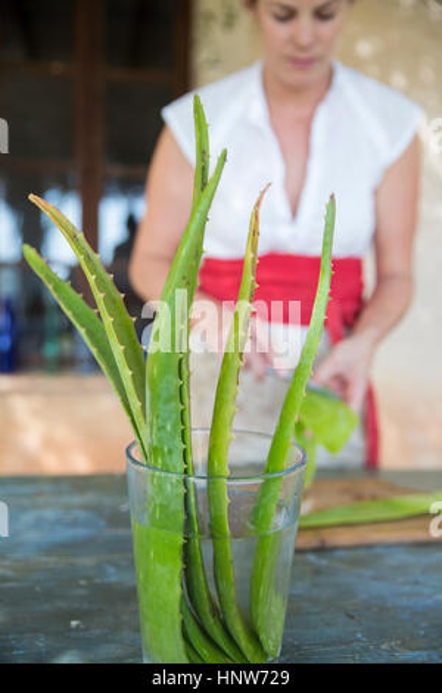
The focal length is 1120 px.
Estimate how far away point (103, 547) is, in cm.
123.5
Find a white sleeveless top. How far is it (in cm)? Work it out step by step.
Location: (330, 167)
Edge pixels: (192, 164), (410, 140)
Apparent span = sqrt((410 - 192)^2 + (164 - 140)^2) = 219 px
True span: about 37.0 cm
Distance = focal length * true span / apparent span = 1120 * 37.0 / 219 = 189.2 cm
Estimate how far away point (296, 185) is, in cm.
191.2
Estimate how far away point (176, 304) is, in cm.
86.5
